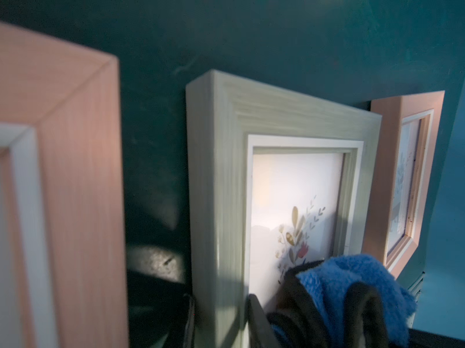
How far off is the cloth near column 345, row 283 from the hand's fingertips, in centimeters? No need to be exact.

7

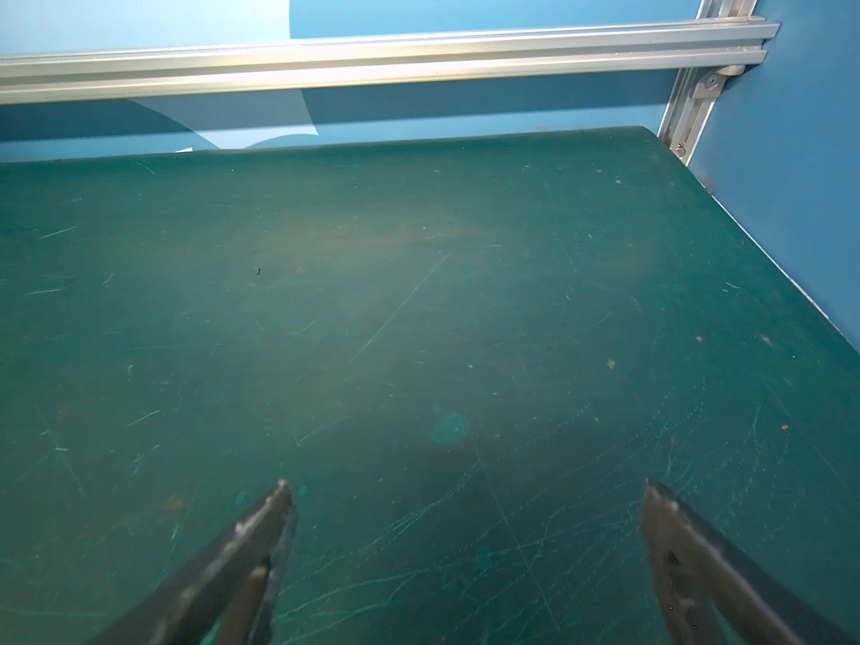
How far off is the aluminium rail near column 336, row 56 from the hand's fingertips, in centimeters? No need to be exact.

38

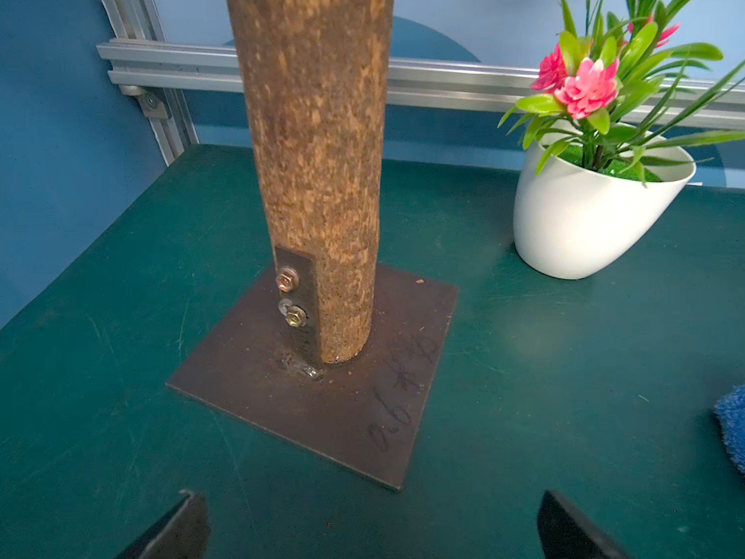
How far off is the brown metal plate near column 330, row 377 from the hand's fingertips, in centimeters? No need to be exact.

10

